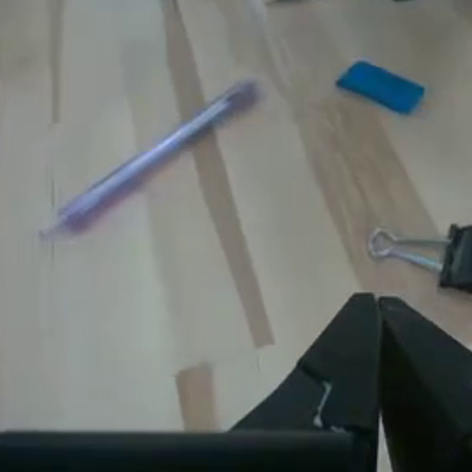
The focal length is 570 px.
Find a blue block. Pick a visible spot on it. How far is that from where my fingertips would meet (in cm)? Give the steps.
Where the fingertips would meet: pixel (377, 316), depth ≈ 10.9 cm
Blue block: pixel (381, 85), depth ≈ 33.2 cm
Ahead = object depth − fingertip depth = 33.2 − 10.9 = 22.3 cm
Right of the fingertips ≈ 2.4 cm
Down from the fingertips ≈ -9.7 cm
Straight-line distance = √(ahead² + right² + down²) = √(22.3² + 2.4² + (-9.7)²) = 24.4 cm
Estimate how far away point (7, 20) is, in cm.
38.5
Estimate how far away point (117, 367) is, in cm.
24.1
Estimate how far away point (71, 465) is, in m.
0.035
